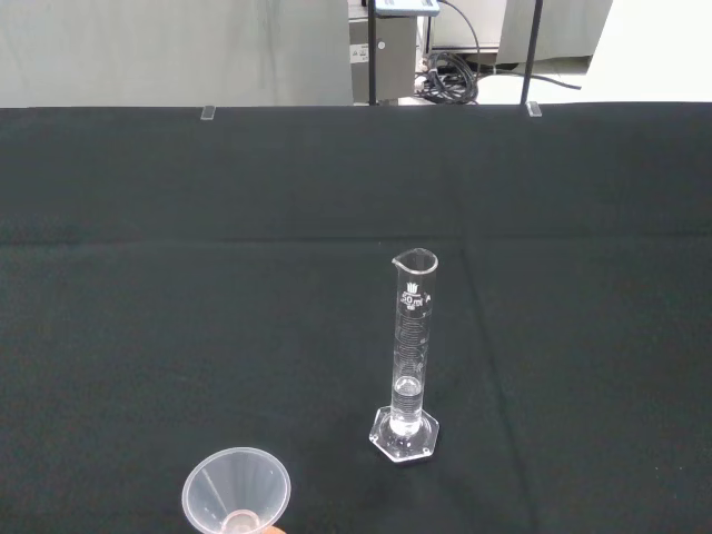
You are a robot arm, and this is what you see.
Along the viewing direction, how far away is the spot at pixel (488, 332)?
It's 0.691 m away.
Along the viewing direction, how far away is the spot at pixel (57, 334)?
It's 0.685 m away.
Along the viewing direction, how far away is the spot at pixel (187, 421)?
It's 0.605 m away.
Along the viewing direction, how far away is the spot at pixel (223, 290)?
It's 0.735 m away.
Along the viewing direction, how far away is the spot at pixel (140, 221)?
It's 0.827 m away.
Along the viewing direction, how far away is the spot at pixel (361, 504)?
It's 0.545 m away.
